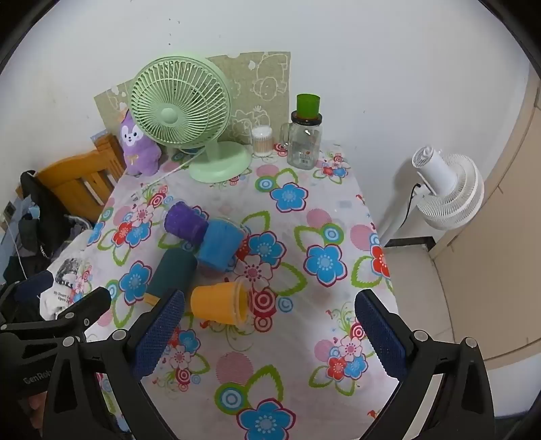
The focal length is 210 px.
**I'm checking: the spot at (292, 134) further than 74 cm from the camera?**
No.

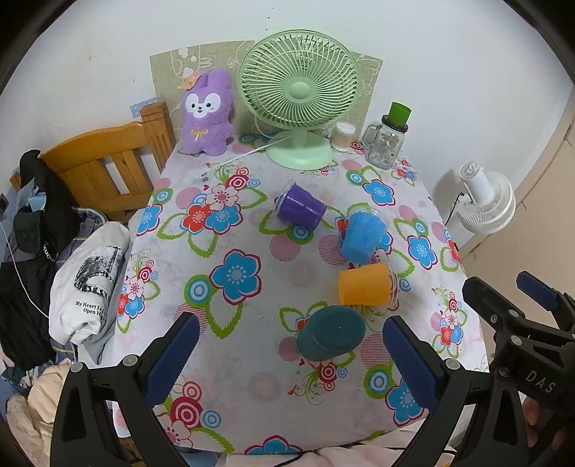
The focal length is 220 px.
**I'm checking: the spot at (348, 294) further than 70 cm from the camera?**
No.

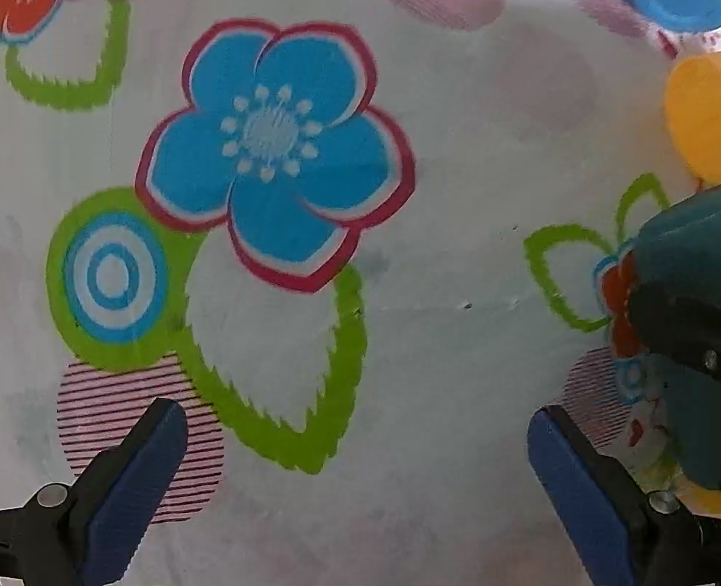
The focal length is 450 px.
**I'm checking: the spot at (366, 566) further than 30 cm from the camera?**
No.

